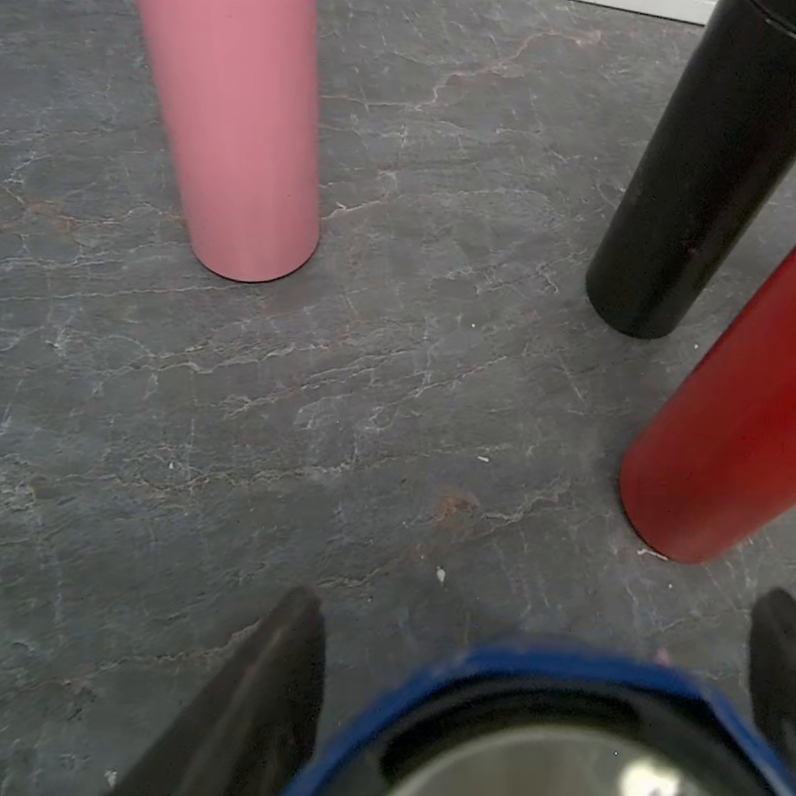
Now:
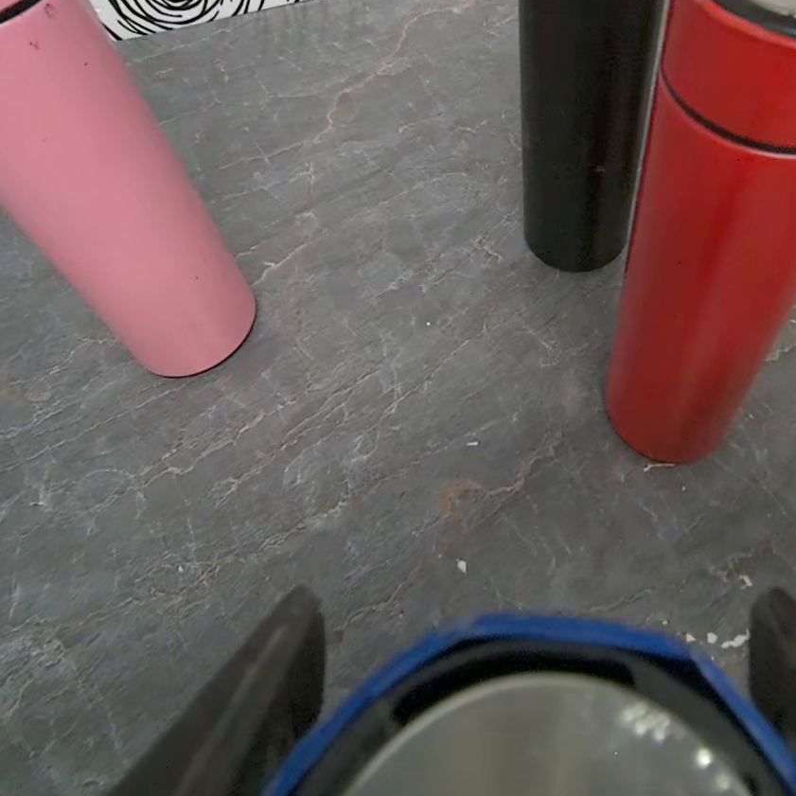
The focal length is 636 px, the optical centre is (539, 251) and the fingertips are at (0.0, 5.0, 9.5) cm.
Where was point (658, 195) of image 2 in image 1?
[782, 306]
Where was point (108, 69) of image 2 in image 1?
out of view
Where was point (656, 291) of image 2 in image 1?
[732, 394]
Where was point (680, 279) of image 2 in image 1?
[763, 393]
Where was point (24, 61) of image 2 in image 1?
out of view
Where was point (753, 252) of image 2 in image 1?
out of view
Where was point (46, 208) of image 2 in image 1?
[195, 76]
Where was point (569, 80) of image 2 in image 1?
[704, 160]
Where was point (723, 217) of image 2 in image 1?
out of view
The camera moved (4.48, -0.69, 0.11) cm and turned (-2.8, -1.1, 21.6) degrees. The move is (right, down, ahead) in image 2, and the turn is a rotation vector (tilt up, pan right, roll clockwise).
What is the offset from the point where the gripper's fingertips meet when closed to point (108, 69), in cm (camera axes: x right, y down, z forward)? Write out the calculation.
Same point in image 1: out of view, so can't triangulate
Depth by eye ~ 23.5 cm
Right of the camera ~ -16.0 cm
Down from the camera ~ -6.3 cm
Offset = (right, down, depth) - fingertips = (-16.0, -6.3, 23.5) - (0.0, 5.0, 9.5) = (-16.0, -11.3, 14.0) cm
Would closing now pinch that exact spot? no
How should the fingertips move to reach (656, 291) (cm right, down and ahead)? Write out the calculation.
Same point in image 1: (732, 394)
Lens distortion: small
With the camera's turn undone = (732, 394) rotated by (2.8, 1.1, -21.6) degrees = (777, 280)
Parallax in x = 777 - 656 = 121 px
Pixels from centre = 777 - 539 = 238 px
Depth = (focal length * move right - pixels from centre * move ahead) / parallax = (636 * 4.48 - 238 * 0.11) / 121 = (2849.28 - 26.18) / 121 = 2823.1 / 121 = 23.3 cm
Right of the camera = (x - centre x) * depth / focal length = (656 - 539) * 23.3 / 636 = 4.3 cm
Down from the camera = (y - centre y) * depth / focal length = (291 - 251) * 23.3 / 636 = 1.5 cm
Offset = (right, down, depth) - fingertips = (4.3, 1.5, 23.3) - (0.0, 5.0, 9.5) = (4.3, -3.5, 13.8) cm
Would closing now pinch that exact spot? no
